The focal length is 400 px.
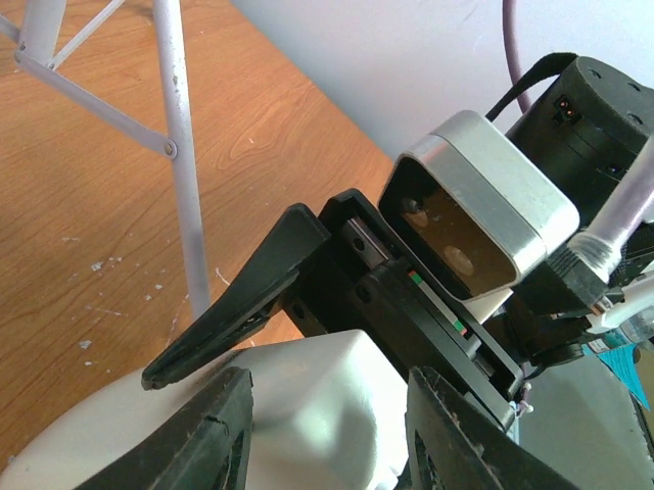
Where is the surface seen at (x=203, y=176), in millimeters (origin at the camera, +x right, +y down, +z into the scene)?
(-116, -68, 386)

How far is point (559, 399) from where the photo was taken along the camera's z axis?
615 millimetres

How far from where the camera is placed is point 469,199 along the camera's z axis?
3.57 inches

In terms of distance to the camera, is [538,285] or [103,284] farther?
[103,284]

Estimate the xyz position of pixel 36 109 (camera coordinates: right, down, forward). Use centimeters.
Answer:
(-22.4, -10.7, 30.8)

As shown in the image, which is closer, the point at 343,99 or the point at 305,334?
the point at 305,334

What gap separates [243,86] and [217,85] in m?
0.045

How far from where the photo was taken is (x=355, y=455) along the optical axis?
9.2cm

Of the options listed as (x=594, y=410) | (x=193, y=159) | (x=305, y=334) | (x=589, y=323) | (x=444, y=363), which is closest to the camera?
(x=444, y=363)

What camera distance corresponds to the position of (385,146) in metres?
0.714

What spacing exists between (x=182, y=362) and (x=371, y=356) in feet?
0.194

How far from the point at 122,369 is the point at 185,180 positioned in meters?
0.130

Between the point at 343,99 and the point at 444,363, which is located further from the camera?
the point at 343,99

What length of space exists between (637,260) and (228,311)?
228 millimetres

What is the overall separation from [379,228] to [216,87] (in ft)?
1.297

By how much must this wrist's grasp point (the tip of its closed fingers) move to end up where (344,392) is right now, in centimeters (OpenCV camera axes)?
(0.4, 0.2, 0.5)

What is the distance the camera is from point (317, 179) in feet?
1.671

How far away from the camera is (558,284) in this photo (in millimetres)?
93

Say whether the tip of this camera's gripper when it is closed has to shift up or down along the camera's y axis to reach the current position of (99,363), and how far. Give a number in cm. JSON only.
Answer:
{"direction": "down", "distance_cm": 3.8}

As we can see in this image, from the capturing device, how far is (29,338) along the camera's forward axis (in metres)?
0.229

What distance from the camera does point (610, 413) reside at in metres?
0.714

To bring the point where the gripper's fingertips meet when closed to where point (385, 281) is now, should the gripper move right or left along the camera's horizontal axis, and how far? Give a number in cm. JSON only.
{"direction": "right", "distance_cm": 2.1}

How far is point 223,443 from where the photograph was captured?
74mm

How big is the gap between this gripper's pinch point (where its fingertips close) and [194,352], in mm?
52

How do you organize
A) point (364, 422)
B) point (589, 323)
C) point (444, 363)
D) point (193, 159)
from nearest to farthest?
1. point (364, 422)
2. point (444, 363)
3. point (193, 159)
4. point (589, 323)

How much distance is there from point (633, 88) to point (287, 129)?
410 millimetres

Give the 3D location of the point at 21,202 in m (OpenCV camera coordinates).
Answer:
(-0.203, -0.029, 0.266)
